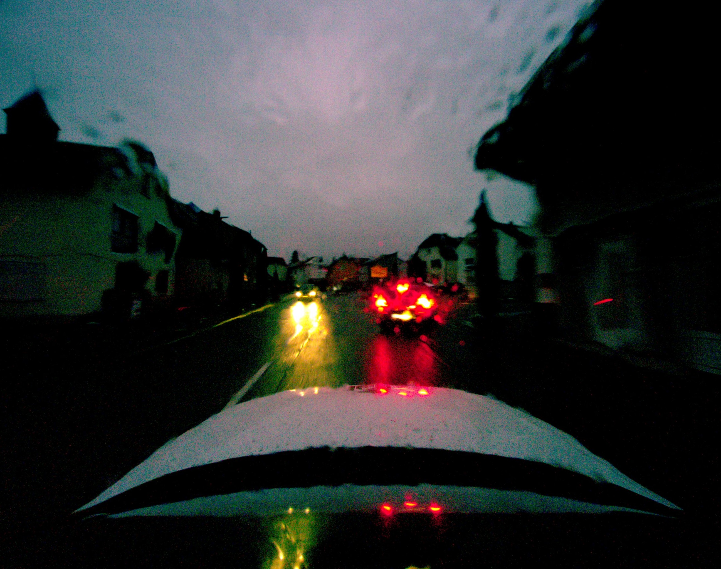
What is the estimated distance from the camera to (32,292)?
1042cm

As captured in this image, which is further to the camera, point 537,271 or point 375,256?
point 375,256

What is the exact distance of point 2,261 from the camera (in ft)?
33.4

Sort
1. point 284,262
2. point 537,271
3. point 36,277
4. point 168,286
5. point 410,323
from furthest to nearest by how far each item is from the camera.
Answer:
point 284,262 → point 168,286 → point 36,277 → point 410,323 → point 537,271

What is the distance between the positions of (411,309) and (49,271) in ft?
46.1

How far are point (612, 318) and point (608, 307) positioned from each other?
223 mm

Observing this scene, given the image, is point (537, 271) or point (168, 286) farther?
point (168, 286)

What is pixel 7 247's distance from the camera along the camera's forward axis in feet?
33.5

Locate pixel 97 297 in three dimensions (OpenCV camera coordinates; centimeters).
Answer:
(-1137, 60, 1144)

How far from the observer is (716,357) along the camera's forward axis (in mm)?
3421

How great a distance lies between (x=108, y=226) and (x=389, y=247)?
2457cm

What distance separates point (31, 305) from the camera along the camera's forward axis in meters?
10.4

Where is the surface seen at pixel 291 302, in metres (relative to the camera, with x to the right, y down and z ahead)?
(-7.22, 1.90, 26.33)

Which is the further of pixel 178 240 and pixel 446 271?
pixel 446 271

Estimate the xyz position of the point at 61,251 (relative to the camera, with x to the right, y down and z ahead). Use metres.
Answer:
(-12.11, -1.26, 10.73)

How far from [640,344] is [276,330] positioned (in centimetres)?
875

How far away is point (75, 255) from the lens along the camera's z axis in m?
10.9

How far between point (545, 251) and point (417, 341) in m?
3.81

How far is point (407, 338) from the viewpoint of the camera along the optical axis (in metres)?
7.70

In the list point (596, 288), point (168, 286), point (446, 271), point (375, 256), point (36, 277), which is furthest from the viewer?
point (446, 271)

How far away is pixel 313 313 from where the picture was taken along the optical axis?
14175 mm

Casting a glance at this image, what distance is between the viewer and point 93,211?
11174mm

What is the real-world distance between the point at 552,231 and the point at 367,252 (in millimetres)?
26342
